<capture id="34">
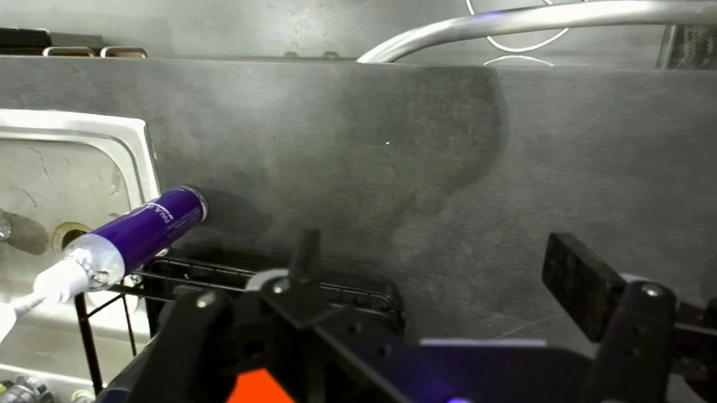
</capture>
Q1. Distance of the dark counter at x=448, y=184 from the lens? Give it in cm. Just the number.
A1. 39.4

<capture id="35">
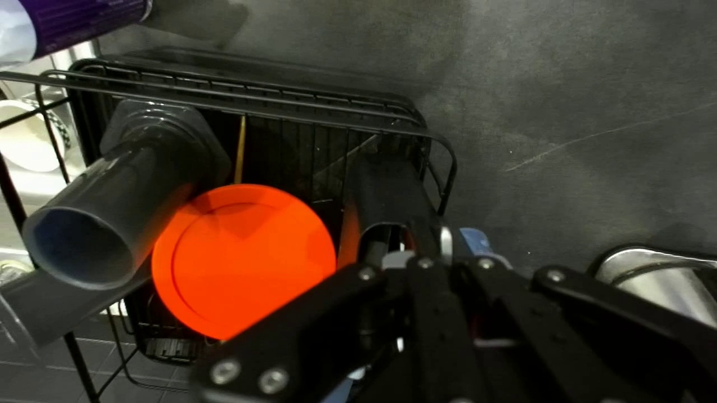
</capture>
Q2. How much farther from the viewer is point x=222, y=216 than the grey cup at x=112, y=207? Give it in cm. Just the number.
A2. 11.3

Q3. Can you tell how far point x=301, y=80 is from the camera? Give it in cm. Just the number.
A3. 35.7

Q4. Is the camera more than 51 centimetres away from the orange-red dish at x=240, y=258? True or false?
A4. False

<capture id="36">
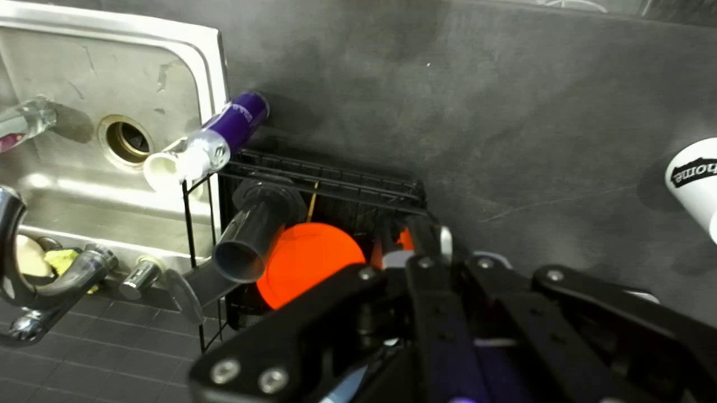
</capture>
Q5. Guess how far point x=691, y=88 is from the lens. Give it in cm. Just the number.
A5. 45.8

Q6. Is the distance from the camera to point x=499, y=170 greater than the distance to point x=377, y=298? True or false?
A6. True

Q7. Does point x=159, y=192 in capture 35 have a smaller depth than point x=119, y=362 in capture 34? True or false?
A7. True

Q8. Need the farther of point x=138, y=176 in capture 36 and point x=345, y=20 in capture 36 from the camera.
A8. point x=138, y=176 in capture 36

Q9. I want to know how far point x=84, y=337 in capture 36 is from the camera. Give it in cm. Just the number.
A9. 78.1

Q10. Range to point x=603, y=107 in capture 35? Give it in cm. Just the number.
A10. 35.0

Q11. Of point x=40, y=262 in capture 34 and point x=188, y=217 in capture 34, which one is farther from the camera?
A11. point x=40, y=262 in capture 34

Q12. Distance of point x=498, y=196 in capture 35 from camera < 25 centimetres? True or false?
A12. False

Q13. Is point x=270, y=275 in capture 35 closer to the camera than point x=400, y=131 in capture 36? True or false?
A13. True

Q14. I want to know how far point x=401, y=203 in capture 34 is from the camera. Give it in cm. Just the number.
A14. 41.1

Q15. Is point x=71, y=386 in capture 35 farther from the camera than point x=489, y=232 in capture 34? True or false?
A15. True

